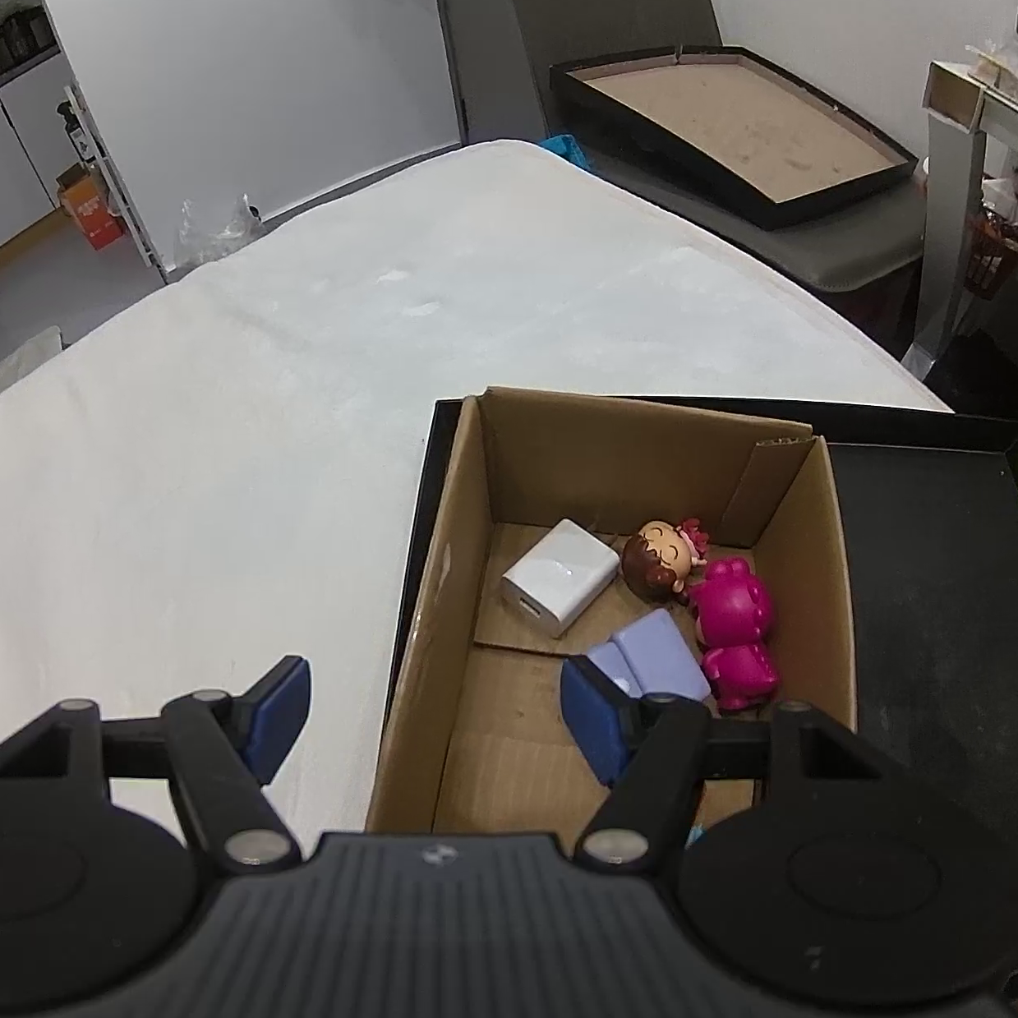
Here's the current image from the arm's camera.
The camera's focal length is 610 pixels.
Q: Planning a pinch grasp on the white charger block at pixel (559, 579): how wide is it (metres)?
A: 0.050 metres.
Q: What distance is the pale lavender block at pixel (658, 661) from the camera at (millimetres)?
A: 227 millimetres.
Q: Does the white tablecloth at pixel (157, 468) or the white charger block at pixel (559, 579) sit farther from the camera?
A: The white tablecloth.
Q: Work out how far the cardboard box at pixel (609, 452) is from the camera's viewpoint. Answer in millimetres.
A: 258 millimetres.
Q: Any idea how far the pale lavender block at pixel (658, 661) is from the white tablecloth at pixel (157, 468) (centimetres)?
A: 35.4 centimetres.
